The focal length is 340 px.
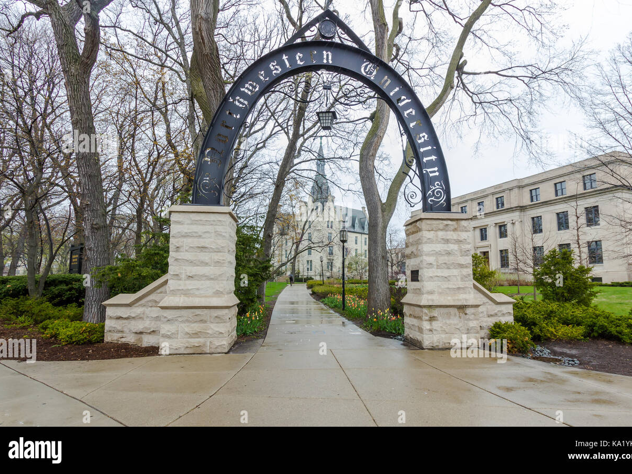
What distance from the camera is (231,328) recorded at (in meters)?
6.61

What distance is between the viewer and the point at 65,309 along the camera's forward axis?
10109 mm

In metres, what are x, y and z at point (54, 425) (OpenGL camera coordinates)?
(-2.28, -1.65, -3.01)

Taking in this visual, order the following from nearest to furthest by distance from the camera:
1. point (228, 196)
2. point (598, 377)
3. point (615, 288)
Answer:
point (598, 377)
point (228, 196)
point (615, 288)

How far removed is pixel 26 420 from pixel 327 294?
20597mm

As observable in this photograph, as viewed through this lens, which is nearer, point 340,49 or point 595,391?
point 595,391

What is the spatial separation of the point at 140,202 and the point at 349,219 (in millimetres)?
62054

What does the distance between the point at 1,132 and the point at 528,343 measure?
1703cm

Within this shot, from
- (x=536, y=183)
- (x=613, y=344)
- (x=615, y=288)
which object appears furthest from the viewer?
(x=536, y=183)

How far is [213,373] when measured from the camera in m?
4.69

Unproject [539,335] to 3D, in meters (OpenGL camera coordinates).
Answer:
(4.55, -1.99, -6.79)

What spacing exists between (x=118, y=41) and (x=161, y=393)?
577 inches

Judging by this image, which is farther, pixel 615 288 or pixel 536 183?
pixel 536 183

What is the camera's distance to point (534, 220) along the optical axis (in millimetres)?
39478

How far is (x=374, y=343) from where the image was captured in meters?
7.09

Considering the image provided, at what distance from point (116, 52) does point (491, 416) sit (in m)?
18.5

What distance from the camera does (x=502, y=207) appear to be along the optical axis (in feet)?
146

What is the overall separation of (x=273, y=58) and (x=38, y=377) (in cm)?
650

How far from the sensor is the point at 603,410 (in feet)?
10.9

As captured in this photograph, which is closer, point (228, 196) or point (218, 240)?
point (218, 240)

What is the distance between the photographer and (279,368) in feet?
16.3

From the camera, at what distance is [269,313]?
1346 centimetres

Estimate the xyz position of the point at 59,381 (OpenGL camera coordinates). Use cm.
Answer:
(-323, -183, -435)
